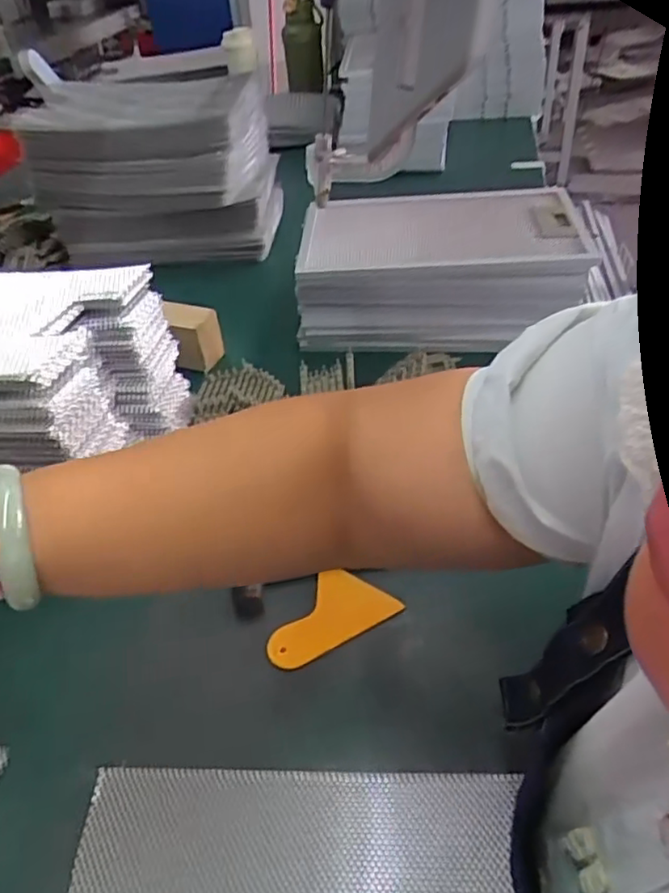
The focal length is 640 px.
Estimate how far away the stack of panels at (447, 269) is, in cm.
80.6
